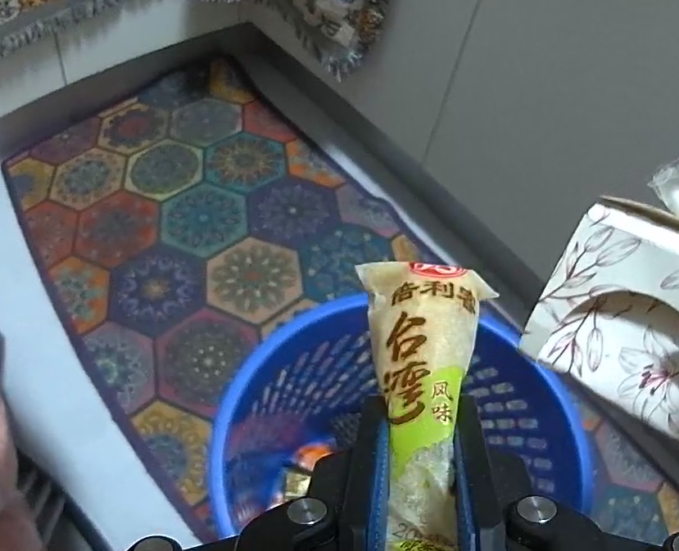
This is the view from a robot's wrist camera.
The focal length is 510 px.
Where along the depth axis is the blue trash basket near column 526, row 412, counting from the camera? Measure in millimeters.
353 millimeters from the camera.
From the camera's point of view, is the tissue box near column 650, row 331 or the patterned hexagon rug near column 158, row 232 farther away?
That's the patterned hexagon rug.
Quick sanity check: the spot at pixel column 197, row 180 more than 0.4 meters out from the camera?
Yes
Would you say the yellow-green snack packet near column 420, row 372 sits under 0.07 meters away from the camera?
No
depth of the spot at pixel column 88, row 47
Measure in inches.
27.0 inches from the camera.
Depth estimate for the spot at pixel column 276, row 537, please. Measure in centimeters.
The spot at pixel column 276, row 537 sits about 6.8 centimeters away.
